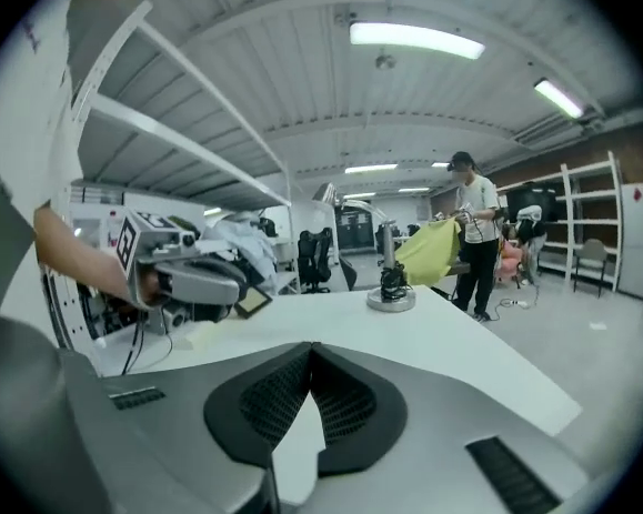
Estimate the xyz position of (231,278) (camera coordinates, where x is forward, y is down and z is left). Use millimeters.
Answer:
(166, 23, 97)

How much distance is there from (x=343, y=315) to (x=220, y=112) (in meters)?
1.31

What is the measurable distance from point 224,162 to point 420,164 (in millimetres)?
4810

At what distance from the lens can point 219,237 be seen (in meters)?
0.74

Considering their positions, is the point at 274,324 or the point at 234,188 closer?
the point at 274,324

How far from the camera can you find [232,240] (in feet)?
2.56

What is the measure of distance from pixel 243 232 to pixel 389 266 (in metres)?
0.96

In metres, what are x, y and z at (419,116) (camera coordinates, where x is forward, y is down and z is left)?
(2.061, -2.318, -1.627)

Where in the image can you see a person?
(471,231)

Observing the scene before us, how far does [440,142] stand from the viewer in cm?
282.4

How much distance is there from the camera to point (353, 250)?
16.972 ft

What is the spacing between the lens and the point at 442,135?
256.6cm

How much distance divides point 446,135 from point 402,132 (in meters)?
1.03

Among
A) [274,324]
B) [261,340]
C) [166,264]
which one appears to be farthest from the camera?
[274,324]

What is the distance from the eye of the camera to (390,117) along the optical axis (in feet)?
6.95

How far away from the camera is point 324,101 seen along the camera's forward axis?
1840 mm

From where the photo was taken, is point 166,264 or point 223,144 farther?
point 223,144

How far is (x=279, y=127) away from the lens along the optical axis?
7.486 feet
